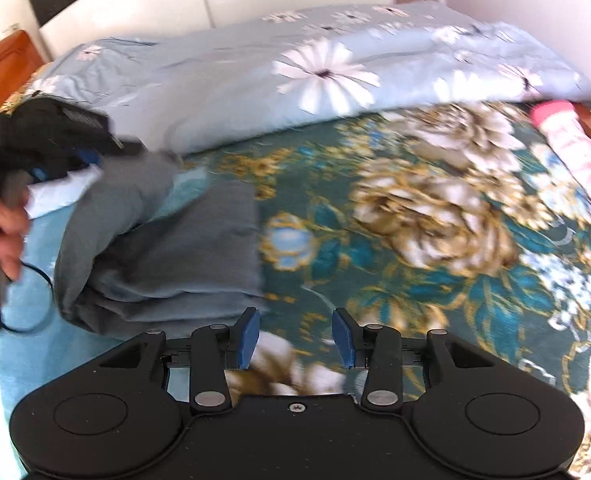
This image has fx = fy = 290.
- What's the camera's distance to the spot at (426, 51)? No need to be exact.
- Roughly 0.48 m.
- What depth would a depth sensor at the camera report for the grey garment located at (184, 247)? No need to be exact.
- Roughly 0.32 m.
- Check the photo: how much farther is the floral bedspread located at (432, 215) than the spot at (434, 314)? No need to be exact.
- Roughly 0.07 m.
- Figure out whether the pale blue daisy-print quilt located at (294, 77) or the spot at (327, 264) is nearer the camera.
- The spot at (327, 264).
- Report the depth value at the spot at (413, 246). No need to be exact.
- Roughly 0.32 m.
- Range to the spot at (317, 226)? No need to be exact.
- Roughly 0.36 m.
